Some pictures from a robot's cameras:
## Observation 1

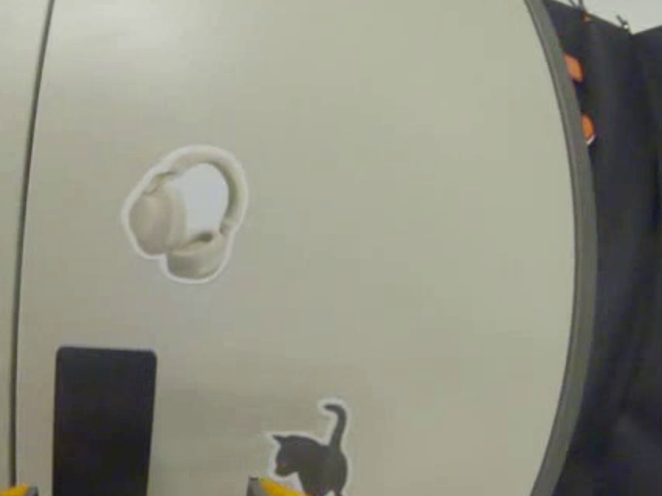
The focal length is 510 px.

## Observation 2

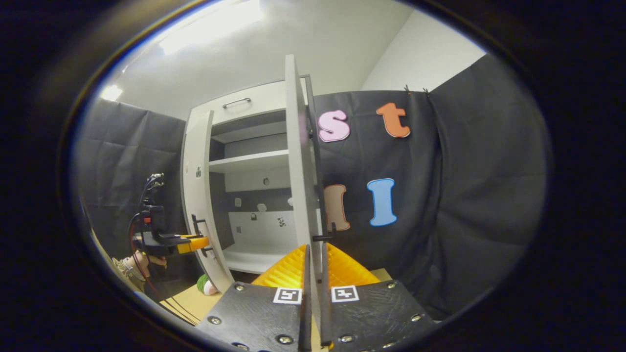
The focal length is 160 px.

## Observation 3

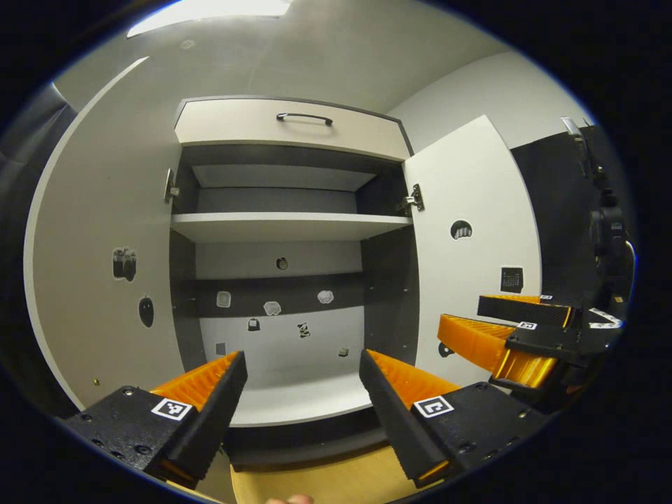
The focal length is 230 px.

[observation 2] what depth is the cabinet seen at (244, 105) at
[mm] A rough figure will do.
469 mm.
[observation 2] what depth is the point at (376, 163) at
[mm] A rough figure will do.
706 mm.
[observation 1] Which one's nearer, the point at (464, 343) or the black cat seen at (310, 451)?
The black cat seen at (310, 451).
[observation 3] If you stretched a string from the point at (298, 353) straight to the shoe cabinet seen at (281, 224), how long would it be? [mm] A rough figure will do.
464 mm.
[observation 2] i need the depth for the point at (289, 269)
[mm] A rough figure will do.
96 mm.
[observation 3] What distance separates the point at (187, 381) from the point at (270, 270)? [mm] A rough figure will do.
538 mm.
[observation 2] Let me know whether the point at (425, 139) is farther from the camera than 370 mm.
Yes.
